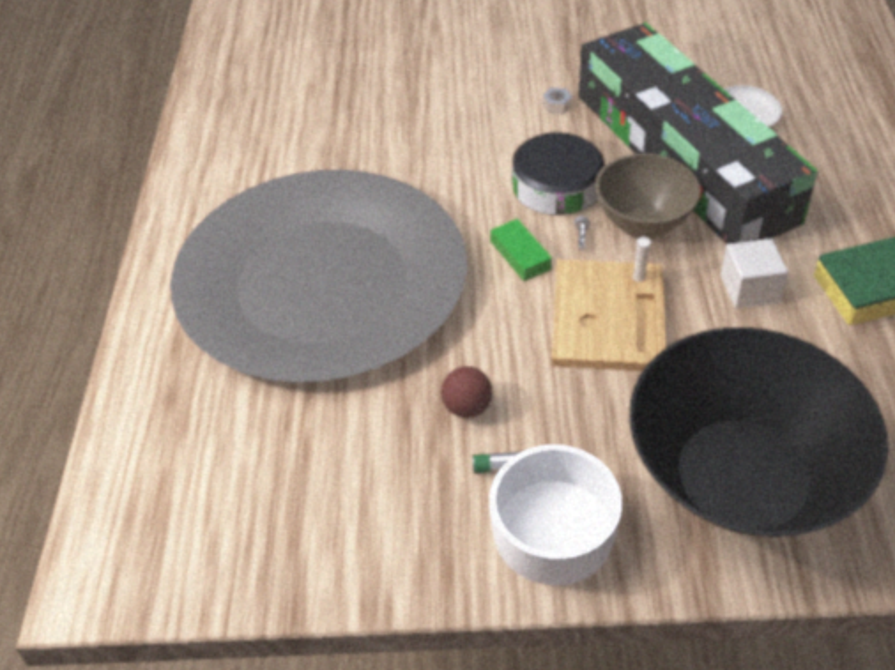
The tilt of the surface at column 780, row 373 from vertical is 32°.
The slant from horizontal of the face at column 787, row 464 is 0°.
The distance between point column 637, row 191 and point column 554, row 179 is 7.9 cm.
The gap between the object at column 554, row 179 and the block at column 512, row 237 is 2.7 cm.
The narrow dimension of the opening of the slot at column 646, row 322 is 1.7 cm.
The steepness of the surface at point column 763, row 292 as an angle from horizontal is 90°.
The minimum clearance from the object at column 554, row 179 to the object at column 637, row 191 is 0.8 cm.
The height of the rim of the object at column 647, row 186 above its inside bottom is 4.4 cm.
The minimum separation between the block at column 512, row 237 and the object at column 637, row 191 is 6.1 cm.
